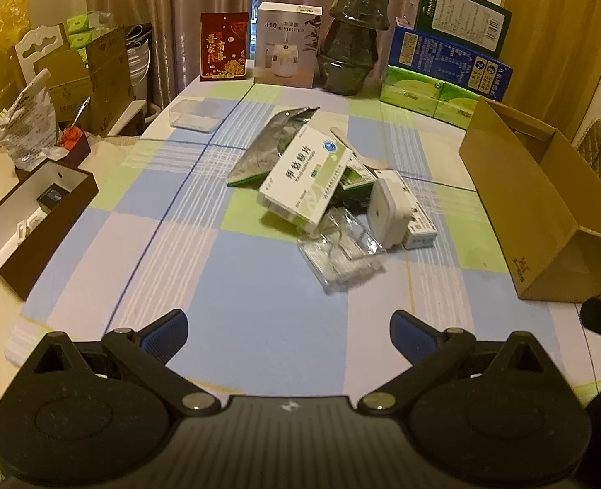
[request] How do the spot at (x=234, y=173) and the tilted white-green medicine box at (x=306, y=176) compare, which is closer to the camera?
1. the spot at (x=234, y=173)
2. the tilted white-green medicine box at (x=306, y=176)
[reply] 2
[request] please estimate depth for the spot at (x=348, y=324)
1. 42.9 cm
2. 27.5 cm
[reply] 2
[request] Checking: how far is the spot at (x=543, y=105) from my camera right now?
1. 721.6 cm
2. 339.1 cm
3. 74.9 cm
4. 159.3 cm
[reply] 3
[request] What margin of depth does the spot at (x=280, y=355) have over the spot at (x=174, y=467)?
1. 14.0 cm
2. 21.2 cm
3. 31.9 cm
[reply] 2
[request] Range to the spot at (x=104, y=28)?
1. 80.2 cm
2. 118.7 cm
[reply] 1
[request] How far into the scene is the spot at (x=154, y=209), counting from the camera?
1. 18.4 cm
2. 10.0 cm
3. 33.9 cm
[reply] 3
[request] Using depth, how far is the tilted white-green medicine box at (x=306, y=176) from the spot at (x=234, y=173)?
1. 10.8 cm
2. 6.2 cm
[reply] 1
